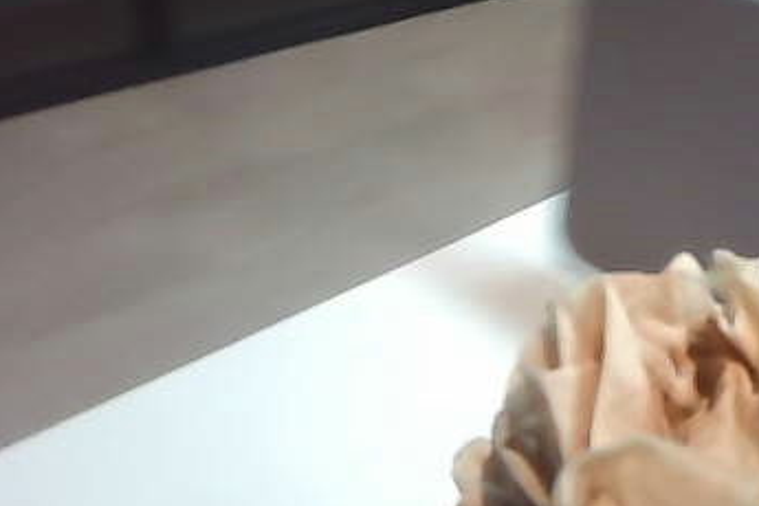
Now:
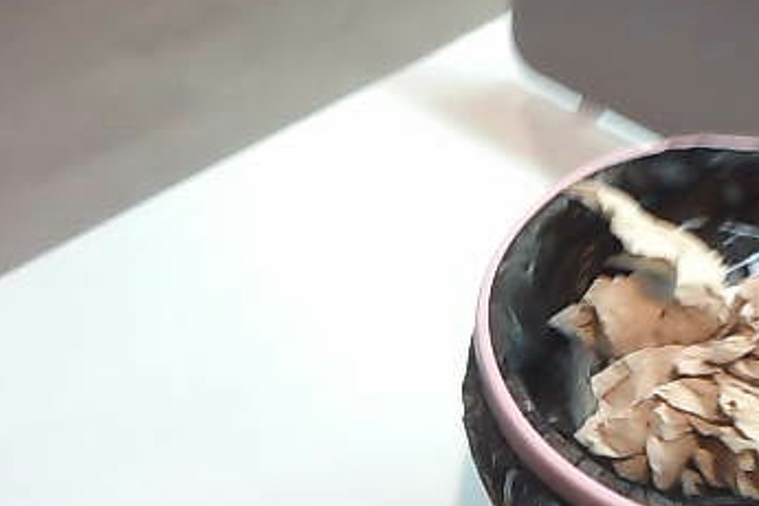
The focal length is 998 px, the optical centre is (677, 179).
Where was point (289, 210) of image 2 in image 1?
[304, 399]
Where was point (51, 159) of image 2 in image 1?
[50, 317]
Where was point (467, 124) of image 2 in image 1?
[503, 313]
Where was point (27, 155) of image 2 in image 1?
[26, 311]
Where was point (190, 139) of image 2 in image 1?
[196, 304]
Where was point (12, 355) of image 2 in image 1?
out of view
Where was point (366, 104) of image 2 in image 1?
[397, 285]
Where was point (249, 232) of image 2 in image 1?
[258, 423]
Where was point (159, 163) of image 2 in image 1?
[160, 328]
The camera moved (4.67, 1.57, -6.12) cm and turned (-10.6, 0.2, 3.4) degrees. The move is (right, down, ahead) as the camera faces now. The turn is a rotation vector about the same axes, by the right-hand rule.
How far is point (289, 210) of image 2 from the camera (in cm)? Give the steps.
Match in image 1: (304, 399)
Lens distortion: small
With the camera's turn undone = (304, 399) rotated by (10.6, -0.2, -3.4) degrees = (317, 232)
Disparity in x = 317 - 289 = 28 px
Pixels from centre = 317 - 677 = -360 px
Depth = (focal length · move right - pixels from centre · move ahead) / disparity = (998 · 4.67 - (-360) · (-6.12)) / 28 = (4660.66 - 2203.2) / 28 = 2457.46 / 28 = 87.8 cm
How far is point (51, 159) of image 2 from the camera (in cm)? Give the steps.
Match in image 1: (50, 317)
Lens distortion: small
With the camera's turn undone = (50, 317) rotated by (10.6, -0.2, -3.4) degrees = (56, 168)
Disparity in y = 168 - 159 = 9 px, too small to triangulate
Depth ≈ 202.1 cm
